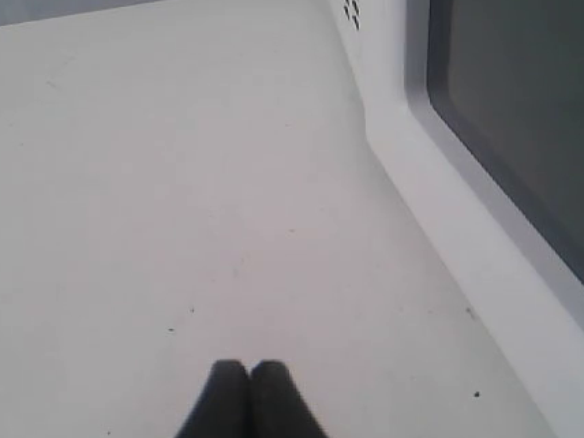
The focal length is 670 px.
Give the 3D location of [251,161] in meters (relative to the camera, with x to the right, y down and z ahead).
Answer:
(-0.027, -0.039, 0.450)

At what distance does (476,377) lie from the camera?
29.8 centimetres

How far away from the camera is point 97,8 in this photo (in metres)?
0.762

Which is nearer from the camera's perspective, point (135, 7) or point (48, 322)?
point (48, 322)

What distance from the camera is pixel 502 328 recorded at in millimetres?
287

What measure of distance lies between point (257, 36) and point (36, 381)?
38.2 cm

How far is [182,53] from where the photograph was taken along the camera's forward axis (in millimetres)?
582

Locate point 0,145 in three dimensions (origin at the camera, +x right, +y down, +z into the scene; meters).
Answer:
(-0.220, -0.056, 0.495)

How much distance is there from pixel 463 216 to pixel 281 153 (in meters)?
0.175

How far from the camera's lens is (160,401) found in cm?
29.8

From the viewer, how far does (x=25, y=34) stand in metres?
0.645

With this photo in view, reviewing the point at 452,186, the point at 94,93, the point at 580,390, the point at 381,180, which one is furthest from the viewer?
the point at 94,93

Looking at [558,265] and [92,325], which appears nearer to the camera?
[558,265]

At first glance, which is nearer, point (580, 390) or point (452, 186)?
point (580, 390)

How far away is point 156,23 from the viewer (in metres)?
0.637

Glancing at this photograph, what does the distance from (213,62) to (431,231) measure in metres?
0.293

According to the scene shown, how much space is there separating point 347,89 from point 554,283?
294 millimetres

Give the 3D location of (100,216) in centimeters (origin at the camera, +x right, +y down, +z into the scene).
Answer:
(-12.1, -0.2, 41.7)

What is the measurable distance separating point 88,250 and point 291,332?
14.2 centimetres

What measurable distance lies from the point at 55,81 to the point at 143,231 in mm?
235

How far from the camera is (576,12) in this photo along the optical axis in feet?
0.759

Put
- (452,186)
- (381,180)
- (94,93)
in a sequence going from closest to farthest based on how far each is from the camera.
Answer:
1. (452,186)
2. (381,180)
3. (94,93)

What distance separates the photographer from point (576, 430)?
237mm
